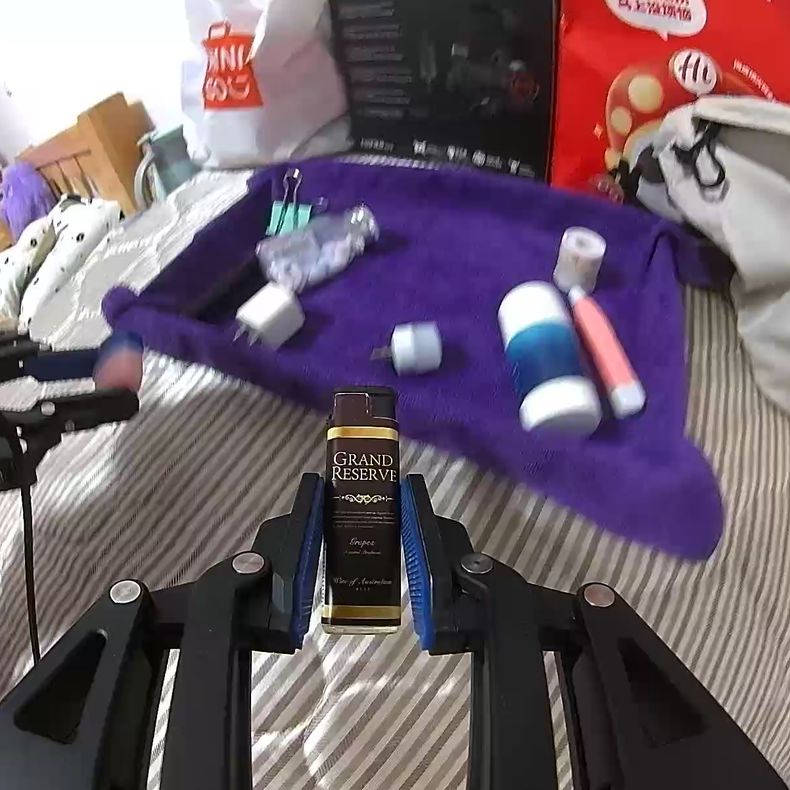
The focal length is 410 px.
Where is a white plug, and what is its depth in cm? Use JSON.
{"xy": [272, 313], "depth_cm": 22.4}
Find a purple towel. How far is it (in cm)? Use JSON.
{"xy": [465, 236], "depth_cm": 27.7}
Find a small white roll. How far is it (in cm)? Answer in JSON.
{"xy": [582, 248], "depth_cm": 21.1}
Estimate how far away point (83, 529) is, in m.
0.190
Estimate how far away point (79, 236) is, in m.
0.847
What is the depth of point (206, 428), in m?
0.220
